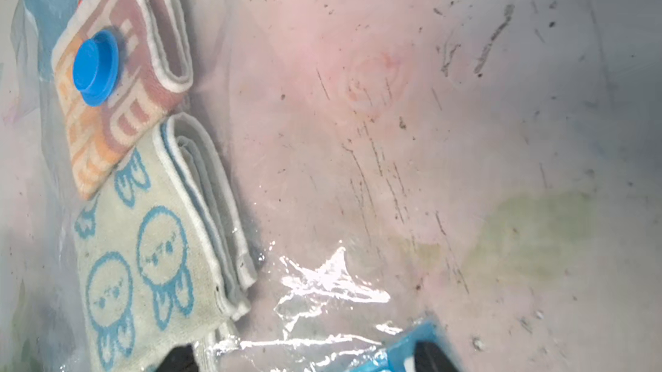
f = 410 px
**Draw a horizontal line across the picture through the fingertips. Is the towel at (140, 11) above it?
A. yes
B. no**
A

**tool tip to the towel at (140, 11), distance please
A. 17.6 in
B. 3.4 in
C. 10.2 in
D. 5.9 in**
C

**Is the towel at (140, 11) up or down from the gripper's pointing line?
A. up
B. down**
A

